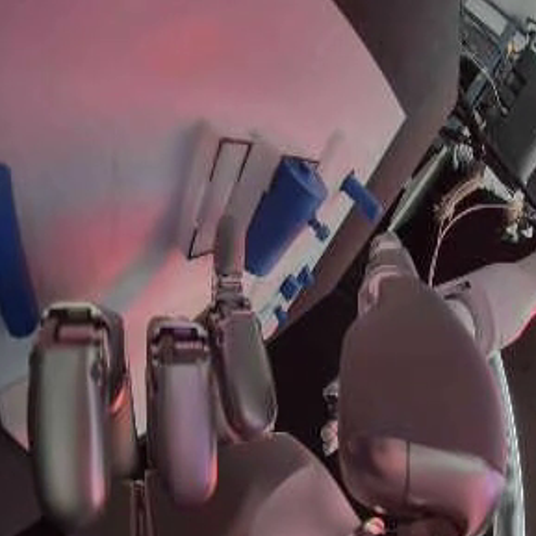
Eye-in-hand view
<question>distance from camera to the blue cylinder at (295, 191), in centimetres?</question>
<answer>The depth is 12.0 centimetres.</answer>
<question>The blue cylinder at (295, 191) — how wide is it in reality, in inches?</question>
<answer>That'd be about 1.0 inches.</answer>
